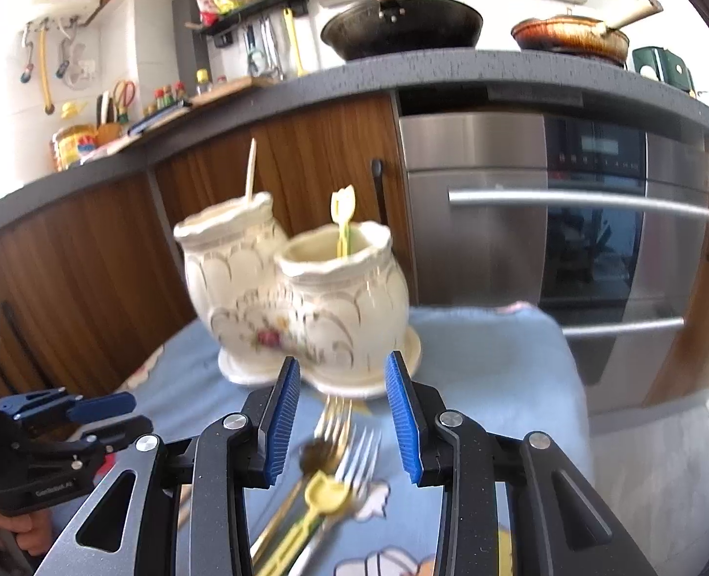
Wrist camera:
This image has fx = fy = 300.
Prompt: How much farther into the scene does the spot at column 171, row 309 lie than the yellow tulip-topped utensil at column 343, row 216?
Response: about 31.5 cm

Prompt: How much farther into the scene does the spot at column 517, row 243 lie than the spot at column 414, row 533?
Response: about 26.3 cm

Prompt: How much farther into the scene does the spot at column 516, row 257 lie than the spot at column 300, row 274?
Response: about 22.1 cm

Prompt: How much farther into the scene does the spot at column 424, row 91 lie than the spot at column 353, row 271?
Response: about 17.7 cm

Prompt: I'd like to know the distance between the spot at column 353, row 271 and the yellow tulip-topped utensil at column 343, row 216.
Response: about 6.8 cm

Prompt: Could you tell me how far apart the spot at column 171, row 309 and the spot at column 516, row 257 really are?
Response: about 63.7 cm

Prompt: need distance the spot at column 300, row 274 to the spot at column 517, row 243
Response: about 34.5 cm

